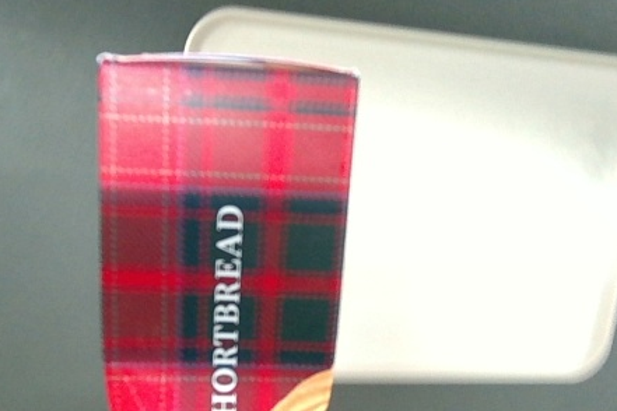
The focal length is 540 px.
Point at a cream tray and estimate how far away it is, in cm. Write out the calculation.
Position in the image: (488, 211)
Edge pixels: (384, 384), (429, 33)
Size in the image = sqrt((429 - 384)**2 + (384 - 33)**2) = 354 px
Real size ~ 27.6 cm
Distance = focal length * real size / size in the image = 540 * 27.6 / 354 = 42.1 cm
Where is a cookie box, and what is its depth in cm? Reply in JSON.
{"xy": [221, 294], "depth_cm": 8.5}
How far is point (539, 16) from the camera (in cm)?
40.8
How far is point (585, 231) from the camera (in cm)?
45.5
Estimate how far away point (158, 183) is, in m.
0.080
